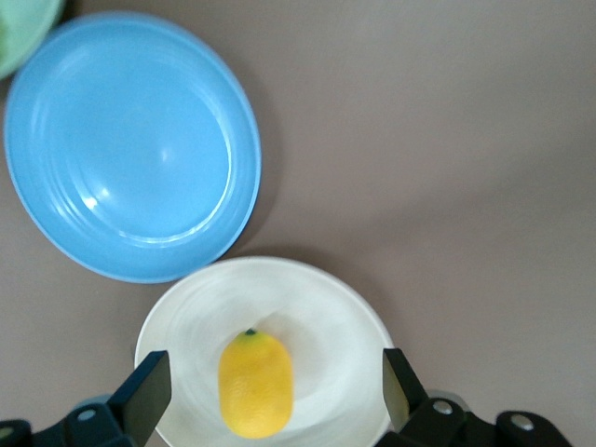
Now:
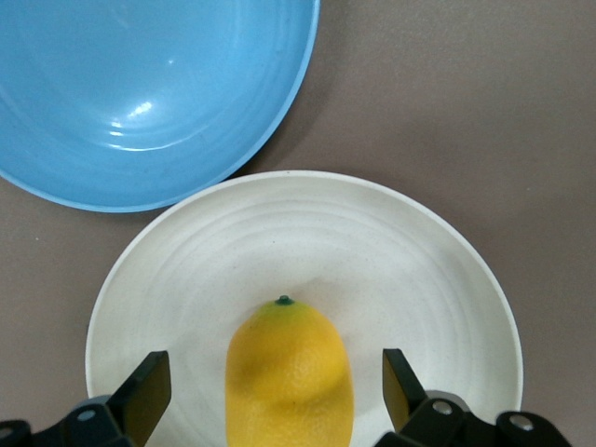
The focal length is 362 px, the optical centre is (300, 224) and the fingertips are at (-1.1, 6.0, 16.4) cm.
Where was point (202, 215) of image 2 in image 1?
[200, 280]
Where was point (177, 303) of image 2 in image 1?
[188, 330]
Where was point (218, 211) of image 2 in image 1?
[209, 277]
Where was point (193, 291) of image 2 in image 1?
[197, 322]
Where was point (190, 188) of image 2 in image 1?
[192, 266]
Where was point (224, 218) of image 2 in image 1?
[214, 280]
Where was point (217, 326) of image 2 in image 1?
[214, 343]
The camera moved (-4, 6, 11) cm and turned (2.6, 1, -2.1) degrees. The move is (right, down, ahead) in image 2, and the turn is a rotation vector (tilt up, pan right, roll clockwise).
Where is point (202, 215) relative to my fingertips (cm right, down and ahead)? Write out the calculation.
In image 1: (200, 280)
Lens distortion: small
With the camera's turn undone = (200, 280) rotated by (-2.6, -1, 2.1) degrees = (190, 293)
Parallax in y = 293 - 215 = 78 px
Pixels from centre = 293 - 224 = 69 px
Depth = (focal length * move down - pixels from centre * move ahead) / parallax = (362 * 6 - 69 * 11) / 78 = (2172 - 759) / 78 = 1413 / 78 = 18.1 cm
Right of the camera = (x - centre x) * depth / focal length = (202 - 300) * 18.1 / 362 = -4.9 cm
Down from the camera = (y - centre y) * depth / focal length = (215 - 224) * 18.1 / 362 = -0.5 cm
From the fingertips = (right, down, depth) - fingertips = (-4.9, -0.5, 18.1) - (-1.1, 6.0, 16.4) = (-3.8, -6.5, 1.7) cm
If I closed now, would that point be between the fingertips? no
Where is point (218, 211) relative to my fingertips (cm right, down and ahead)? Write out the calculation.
In image 1: (209, 277)
Lens distortion: small
With the camera's turn undone = (209, 277) rotated by (-2.6, -1, 2.1) degrees = (199, 291)
Parallax in y = 291 - 211 = 80 px
Pixels from centre = 291 - 224 = 67 px
Depth = (focal length * move down - pixels from centre * move ahead) / parallax = (362 * 6 - 67 * 11) / 80 = (2172 - 737) / 80 = 1435 / 80 = 17.9 cm
Right of the camera = (x - centre x) * depth / focal length = (218 - 300) * 17.9 / 362 = -4.1 cm
Down from the camera = (y - centre y) * depth / focal length = (211 - 224) * 17.9 / 362 = -0.6 cm
From the fingertips = (right, down, depth) - fingertips = (-4.1, -0.6, 17.9) - (-1.1, 6.0, 16.4) = (-3.0, -6.6, 1.5) cm
If I closed now, would that point be between the fingertips? no
